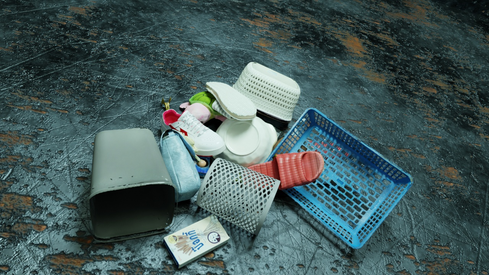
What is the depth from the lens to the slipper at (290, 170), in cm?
101.4
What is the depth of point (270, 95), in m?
1.189
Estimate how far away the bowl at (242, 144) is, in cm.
108.7
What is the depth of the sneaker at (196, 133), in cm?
105.3
